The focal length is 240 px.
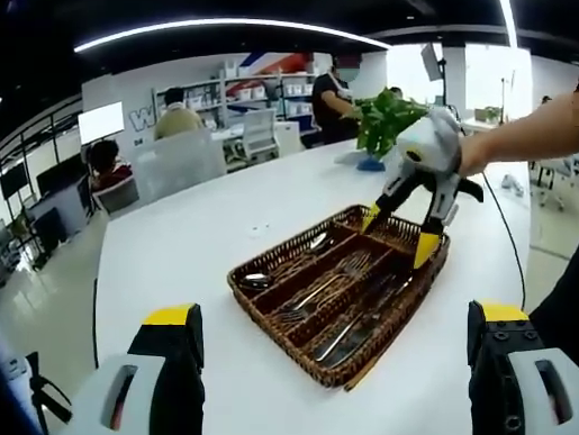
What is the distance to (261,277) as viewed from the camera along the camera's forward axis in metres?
0.417

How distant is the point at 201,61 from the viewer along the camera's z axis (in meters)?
3.867

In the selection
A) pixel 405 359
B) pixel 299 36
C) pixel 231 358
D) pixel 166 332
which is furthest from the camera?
pixel 299 36

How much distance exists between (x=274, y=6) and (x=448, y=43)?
149.11 inches

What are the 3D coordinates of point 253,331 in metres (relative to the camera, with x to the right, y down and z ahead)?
(-0.061, 0.176, 0.339)

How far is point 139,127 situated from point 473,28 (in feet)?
22.239

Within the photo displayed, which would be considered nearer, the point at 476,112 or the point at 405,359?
the point at 405,359

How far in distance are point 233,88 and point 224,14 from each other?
172.8 cm

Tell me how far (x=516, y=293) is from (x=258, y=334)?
0.458 m

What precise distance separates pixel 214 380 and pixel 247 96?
5.092 meters

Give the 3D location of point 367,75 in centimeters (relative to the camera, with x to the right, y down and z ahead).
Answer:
(191.1, -370.6, 514.0)

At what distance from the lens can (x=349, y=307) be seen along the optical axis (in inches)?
13.72

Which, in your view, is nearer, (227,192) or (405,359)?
(405,359)

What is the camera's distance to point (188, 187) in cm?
108.6

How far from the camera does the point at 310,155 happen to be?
4.117 ft

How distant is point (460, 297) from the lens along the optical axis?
1.009 feet

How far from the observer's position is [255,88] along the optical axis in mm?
4473

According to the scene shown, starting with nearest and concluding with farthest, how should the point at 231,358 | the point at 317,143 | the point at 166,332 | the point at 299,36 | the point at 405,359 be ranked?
the point at 166,332
the point at 405,359
the point at 231,358
the point at 317,143
the point at 299,36

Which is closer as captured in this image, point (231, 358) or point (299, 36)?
point (231, 358)

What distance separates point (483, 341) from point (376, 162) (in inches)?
37.43

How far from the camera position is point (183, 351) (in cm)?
7.2

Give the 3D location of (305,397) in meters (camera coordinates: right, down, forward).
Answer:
(0.009, 0.224, 0.233)

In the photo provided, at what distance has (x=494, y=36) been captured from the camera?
2235mm
